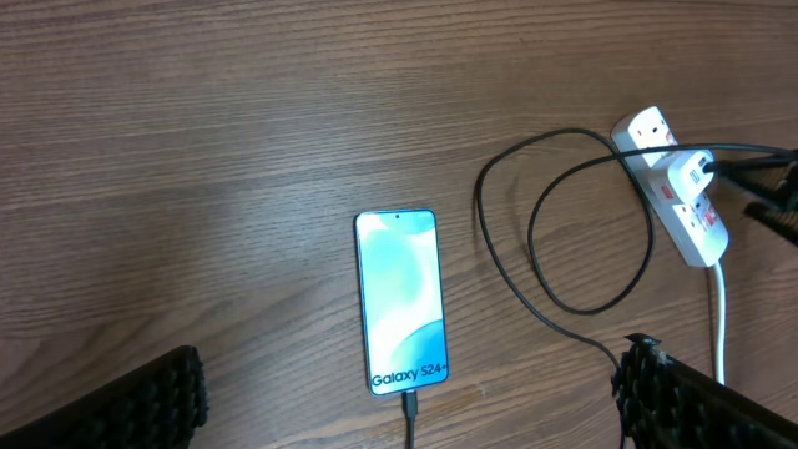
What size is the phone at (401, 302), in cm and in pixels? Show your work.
True size ≈ 15.7 cm
Endpoints: (394, 211), (409, 388)
Size in pixels = sqrt((409 - 394)^2 + (388 - 211)^2) = 178 px
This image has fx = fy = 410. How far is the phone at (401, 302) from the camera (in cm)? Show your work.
Distance = focal length * true size / size in pixels = 410 * 15.7 / 178 = 36.2 cm
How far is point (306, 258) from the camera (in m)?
0.339
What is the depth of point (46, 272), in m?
0.276
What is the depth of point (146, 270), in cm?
29.7
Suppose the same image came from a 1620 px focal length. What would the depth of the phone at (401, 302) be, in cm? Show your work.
Distance = focal length * true size / size in pixels = 1620 * 15.7 / 178 = 142.9 cm
